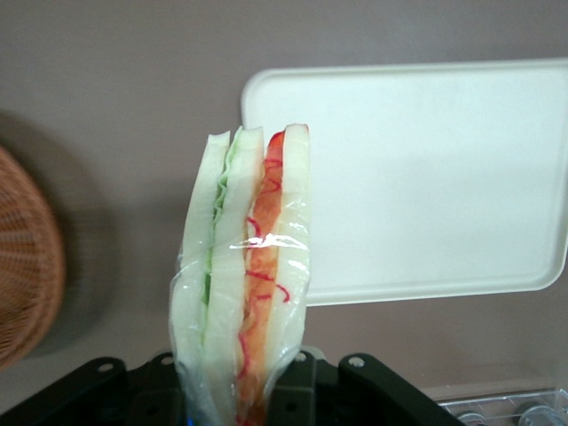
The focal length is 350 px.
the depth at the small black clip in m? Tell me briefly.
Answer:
I can't spot any small black clip.
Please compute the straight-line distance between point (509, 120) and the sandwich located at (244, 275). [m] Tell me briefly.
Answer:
It comes to 0.393 m.
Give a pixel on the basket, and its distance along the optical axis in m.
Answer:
(27, 266), 0.382 m
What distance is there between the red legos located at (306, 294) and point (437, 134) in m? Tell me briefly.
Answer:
The camera can't see the red legos from here.
